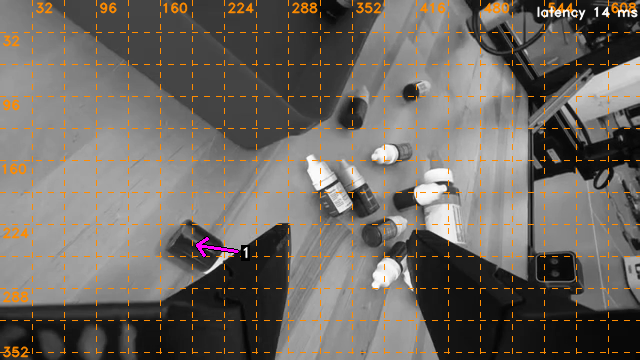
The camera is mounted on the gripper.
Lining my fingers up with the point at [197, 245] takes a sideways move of 8 cm left.
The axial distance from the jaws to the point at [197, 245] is 5 cm.
